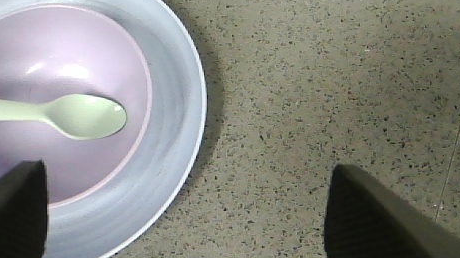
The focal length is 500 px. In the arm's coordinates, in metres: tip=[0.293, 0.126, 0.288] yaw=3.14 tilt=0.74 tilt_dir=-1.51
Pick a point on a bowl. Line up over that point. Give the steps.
Bowl: at (96, 218)
Where the gripper would land: (204, 239)
Error right in the image: about -0.069 m
Error up in the image: about 0.013 m
Image right, in the arm's axes = (cos(yaw), sin(yaw)) = (cos(3.14), sin(3.14)) = (-1.000, 0.002)
Image up, in the arm's axes = (-sin(yaw), cos(yaw)) = (-0.002, -1.000)
Move = error right * image right + error up * image up = -0.069 * (-1.000, 0.002) + 0.013 * (-0.002, -1.000) = (0.069, -0.013) m
New position = tip + move = (0.293, 0.126) + (0.069, -0.013) = (0.362, 0.113) m
Length of the move = sqrt(0.069^2 + (-0.013)^2) = 0.070 m
Lined up already (within 0.02 m)? 0.070 >= 0.02, so no
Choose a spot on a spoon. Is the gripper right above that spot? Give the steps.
Spoon: at (83, 116)
Where the gripper would land: (204, 239)
Error right in the image: about -0.081 m
Error up in the image: about 0.078 m
Image right, in the arm's axes = (cos(yaw), sin(yaw)) = (cos(3.14), sin(3.14)) = (-1.000, 0.002)
Image up, in the arm's axes = (-sin(yaw), cos(yaw)) = (-0.002, -1.000)
Move = error right * image right + error up * image up = -0.081 * (-1.000, 0.002) + 0.078 * (-0.002, -1.000) = (0.081, -0.078) m
New position = tip + move = (0.293, 0.126) + (0.081, -0.078) = (0.374, 0.048) m
Length of the move = sqrt(0.081^2 + (-0.078)^2) = 0.112 m
Lined up (within 0.02 m)? 0.112 >= 0.02, so no
